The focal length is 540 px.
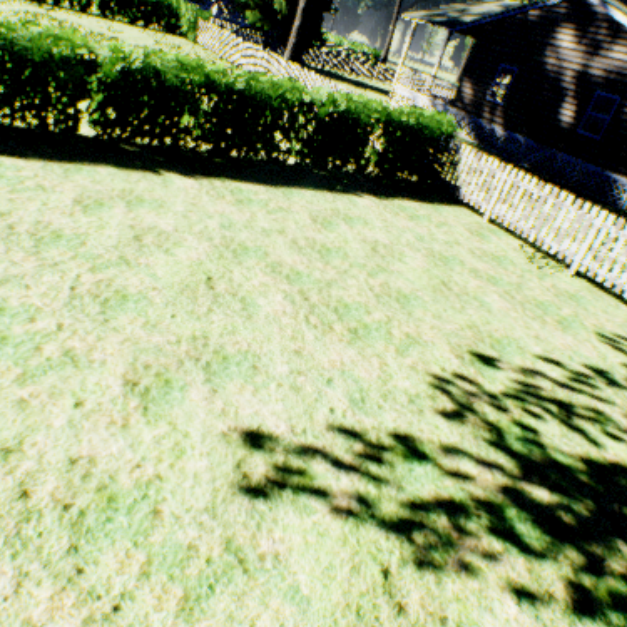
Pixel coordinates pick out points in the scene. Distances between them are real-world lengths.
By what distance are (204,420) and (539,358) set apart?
4.86m

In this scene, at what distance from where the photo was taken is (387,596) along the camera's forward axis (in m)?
3.73

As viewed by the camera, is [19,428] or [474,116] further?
[474,116]

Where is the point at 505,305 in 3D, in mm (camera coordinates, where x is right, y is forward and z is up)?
(3052, 8689, 170)

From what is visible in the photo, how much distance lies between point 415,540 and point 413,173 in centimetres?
1070

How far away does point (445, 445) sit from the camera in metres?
5.24

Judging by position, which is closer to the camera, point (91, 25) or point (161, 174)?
point (161, 174)

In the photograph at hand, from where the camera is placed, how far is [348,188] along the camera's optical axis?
12.1 meters

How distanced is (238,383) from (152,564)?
1939 mm

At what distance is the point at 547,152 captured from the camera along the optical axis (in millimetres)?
21847

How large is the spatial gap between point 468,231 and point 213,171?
5655 millimetres

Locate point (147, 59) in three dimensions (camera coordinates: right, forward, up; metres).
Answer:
(-3.03, 9.31, 4.67)

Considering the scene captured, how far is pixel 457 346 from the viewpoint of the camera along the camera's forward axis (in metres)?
7.01

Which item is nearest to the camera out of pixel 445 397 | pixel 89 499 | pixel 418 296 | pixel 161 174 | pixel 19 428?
pixel 89 499

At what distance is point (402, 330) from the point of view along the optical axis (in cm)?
697

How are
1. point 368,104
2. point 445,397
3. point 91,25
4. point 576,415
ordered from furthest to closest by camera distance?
point 91,25
point 368,104
point 576,415
point 445,397

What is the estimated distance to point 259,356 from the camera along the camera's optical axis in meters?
5.57

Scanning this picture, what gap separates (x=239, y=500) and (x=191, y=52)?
27.1 meters

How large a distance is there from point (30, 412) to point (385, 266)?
5.85 meters

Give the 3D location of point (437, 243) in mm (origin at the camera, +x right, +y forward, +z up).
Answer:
(2393, 10432, 1402)

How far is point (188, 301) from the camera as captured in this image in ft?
19.9

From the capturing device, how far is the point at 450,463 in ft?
16.5

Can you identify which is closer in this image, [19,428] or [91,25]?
[19,428]
